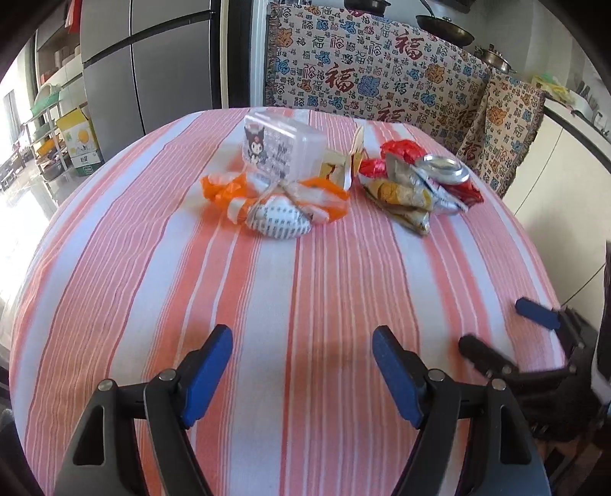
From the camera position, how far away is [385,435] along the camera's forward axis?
96 millimetres

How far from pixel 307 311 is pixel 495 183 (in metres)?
1.032

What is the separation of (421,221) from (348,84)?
856 millimetres

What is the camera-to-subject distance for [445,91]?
0.647 meters

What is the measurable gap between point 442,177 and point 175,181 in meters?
0.273

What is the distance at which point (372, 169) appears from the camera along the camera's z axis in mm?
214

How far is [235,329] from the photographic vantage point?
128 mm

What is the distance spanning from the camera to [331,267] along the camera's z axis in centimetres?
16.0

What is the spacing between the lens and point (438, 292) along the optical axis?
15.7 cm

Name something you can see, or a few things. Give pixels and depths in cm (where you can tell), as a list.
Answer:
- yellow-and-silver snack bag (411, 200): 18.0 cm
- striped cloth (268, 290): 14.5 cm
- crushed red can (443, 169): 19.9 cm
- small torn packet (346, 163): 20.4 cm
- upright clear plastic box (282, 146)
- crumpled orange-and-white wrapper (268, 204): 15.1 cm

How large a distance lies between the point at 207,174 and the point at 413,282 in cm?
21.6

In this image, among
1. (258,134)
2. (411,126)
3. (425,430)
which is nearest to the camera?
(425,430)

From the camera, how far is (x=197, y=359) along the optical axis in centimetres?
8.1

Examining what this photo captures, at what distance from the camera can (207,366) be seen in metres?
0.081

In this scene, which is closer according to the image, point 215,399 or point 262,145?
point 215,399

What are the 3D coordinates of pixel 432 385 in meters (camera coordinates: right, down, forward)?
(0.045, 0.043, 0.064)

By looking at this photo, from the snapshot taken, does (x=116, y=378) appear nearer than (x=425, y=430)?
No

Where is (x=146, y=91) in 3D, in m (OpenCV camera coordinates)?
(-0.708, -0.775, 0.668)
